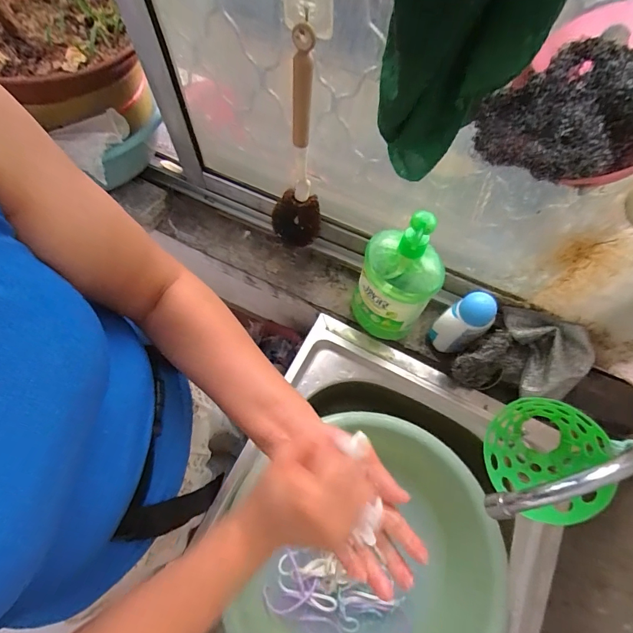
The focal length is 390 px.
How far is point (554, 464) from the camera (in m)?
0.39
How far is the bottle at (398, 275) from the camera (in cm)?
57.9
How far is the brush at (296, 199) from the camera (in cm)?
54.7
